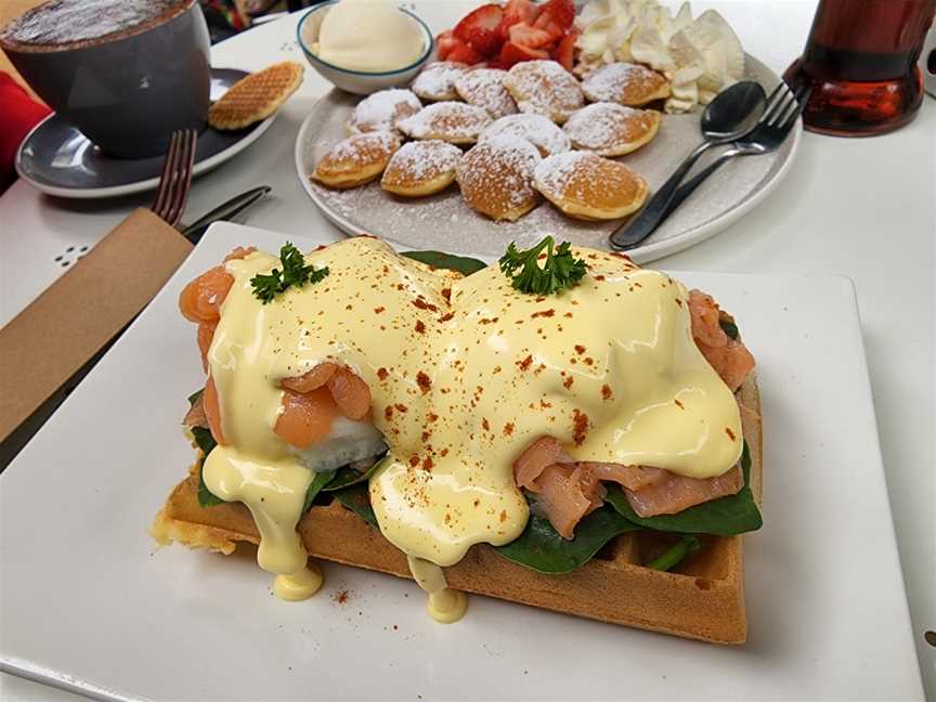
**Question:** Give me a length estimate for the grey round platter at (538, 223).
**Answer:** 9.2 inches.

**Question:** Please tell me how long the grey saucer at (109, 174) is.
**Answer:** 5.5 inches.

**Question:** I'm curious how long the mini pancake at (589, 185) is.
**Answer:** 2.2 inches.

